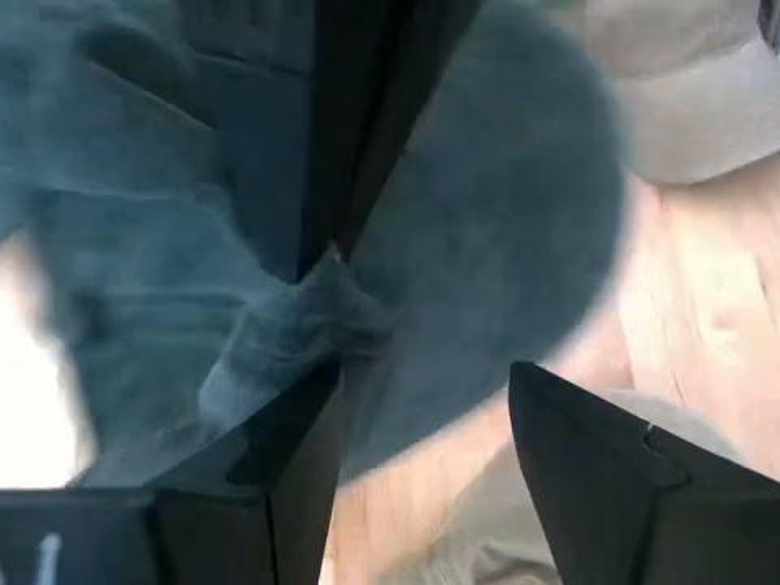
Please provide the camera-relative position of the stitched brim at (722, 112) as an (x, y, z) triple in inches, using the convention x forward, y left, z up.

(13.7, -9.0, 4.9)

